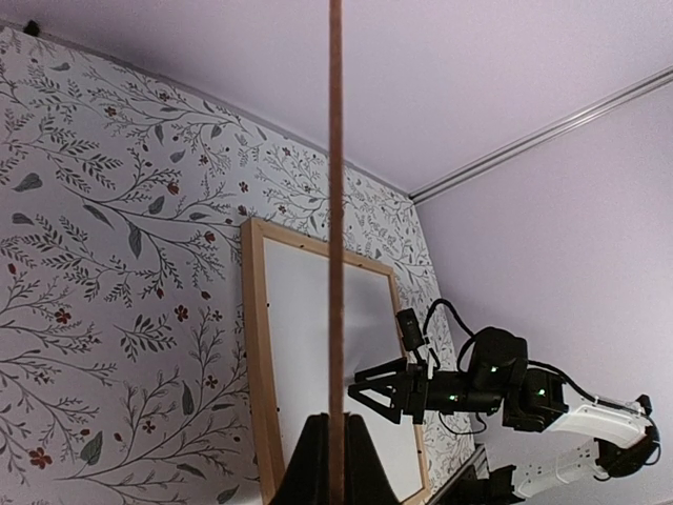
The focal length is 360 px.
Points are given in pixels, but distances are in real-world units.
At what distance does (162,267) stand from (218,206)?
0.402ft

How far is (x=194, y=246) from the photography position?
392mm

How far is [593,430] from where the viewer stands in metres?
0.36

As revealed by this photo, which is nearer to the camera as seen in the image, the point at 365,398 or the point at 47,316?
the point at 47,316

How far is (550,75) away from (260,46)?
23.35 inches

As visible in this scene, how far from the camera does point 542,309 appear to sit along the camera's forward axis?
0.78m

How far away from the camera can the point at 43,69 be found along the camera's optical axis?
0.942ft

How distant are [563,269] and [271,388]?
74.8 centimetres

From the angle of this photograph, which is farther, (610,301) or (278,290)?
(610,301)

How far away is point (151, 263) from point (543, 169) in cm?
91.1

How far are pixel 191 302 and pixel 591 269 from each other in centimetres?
85.3

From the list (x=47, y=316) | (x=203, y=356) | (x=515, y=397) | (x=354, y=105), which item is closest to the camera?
(x=47, y=316)

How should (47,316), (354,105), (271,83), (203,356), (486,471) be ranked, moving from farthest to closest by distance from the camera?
(486,471), (354,105), (271,83), (203,356), (47,316)

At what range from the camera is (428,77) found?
58.1 centimetres

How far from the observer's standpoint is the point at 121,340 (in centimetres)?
28.7

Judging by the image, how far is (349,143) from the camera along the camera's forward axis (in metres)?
0.72

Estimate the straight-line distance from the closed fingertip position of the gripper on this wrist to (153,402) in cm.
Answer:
27.4

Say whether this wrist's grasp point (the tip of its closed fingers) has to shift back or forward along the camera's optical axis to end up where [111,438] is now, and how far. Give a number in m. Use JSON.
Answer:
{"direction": "forward", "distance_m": 0.148}

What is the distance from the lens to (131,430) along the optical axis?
0.849ft

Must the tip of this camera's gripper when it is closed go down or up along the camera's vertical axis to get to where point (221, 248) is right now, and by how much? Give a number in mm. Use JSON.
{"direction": "up", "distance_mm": 50}

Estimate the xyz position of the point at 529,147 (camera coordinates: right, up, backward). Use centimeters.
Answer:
(52.9, 26.9, -84.4)

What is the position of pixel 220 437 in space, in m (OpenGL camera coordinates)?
(-0.117, -0.197, -0.325)

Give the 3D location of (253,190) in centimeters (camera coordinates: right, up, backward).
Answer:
(-11.5, 8.2, -50.5)

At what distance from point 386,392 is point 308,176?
1.264 ft

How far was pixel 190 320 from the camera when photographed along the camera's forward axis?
35.5 centimetres

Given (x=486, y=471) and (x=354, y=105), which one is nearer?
(x=354, y=105)

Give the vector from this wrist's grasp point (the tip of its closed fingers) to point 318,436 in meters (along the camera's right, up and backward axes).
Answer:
(-0.004, 0.007, 0.016)
